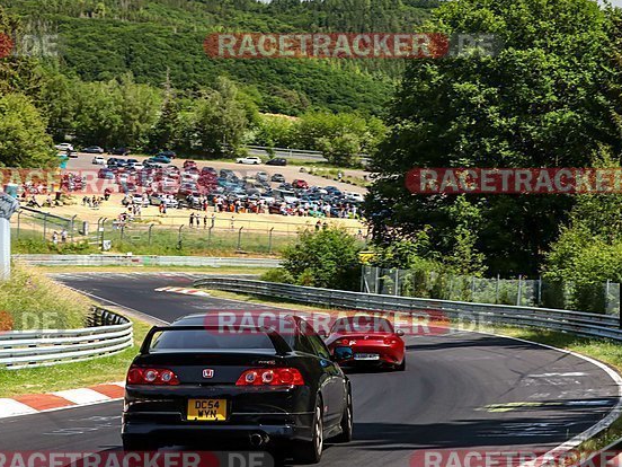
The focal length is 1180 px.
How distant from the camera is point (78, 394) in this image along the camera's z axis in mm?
20631

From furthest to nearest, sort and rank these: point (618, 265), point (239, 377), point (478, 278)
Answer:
point (478, 278) → point (618, 265) → point (239, 377)

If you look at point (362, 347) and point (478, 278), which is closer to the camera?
point (362, 347)

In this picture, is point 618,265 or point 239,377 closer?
point 239,377

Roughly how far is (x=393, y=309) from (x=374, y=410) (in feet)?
107

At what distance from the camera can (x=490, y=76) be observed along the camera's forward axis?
193 feet

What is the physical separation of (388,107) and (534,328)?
26.0 m

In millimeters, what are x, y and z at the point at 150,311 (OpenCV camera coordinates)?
(-6555, 3196, 48549)

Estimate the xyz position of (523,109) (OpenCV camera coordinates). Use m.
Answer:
(10.57, -6.14, 58.40)

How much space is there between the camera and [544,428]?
15.6 m

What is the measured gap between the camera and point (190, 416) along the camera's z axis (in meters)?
11.3

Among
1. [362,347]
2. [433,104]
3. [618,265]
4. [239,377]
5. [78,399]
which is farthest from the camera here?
[433,104]

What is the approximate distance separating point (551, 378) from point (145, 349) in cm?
1357

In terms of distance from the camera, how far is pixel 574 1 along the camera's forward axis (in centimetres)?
6422

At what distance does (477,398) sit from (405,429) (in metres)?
4.56

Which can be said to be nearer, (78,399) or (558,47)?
(78,399)

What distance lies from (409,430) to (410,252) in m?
40.4

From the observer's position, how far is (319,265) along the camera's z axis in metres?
61.7

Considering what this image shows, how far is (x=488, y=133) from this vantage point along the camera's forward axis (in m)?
58.0

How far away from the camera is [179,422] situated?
37.0 feet

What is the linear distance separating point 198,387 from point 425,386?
1123 centimetres

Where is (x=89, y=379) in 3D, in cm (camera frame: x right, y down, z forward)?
(-436, 287, 2346)

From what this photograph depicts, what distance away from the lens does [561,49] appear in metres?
60.4
